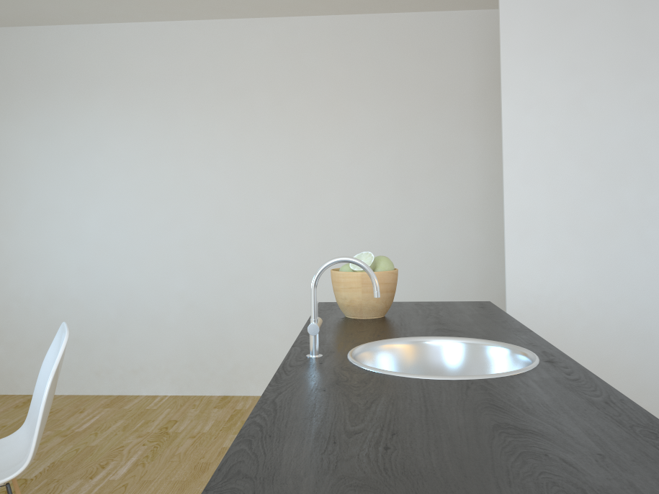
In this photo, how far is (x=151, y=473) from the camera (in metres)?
3.24

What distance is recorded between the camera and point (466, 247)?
4.46 meters

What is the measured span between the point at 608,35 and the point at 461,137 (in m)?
1.49

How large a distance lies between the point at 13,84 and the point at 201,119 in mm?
1438

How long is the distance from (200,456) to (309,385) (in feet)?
8.33

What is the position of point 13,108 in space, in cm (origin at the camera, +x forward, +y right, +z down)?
(462, -233, -102)

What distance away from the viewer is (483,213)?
4.44m

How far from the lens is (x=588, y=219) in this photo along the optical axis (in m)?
3.07

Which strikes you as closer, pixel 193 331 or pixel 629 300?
pixel 629 300

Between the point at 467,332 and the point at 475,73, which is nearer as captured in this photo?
the point at 467,332

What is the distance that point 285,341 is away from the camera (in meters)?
4.57

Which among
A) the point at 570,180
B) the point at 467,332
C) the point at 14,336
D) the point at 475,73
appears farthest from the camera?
the point at 14,336

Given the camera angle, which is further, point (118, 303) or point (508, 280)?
point (118, 303)

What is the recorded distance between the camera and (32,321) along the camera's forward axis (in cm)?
468

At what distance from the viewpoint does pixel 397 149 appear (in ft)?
14.6

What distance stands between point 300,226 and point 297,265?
0.91 feet

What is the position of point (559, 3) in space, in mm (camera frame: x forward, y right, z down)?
(3032, 1125, -1189)

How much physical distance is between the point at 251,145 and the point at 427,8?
1.56 metres

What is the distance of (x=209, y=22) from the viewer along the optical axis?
4500mm

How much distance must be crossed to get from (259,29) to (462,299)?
2399 millimetres

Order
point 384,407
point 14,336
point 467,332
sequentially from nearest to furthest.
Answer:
1. point 384,407
2. point 467,332
3. point 14,336

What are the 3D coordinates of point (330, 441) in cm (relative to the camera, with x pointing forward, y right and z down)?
(87, 0, 26)

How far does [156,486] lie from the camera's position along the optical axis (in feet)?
10.1
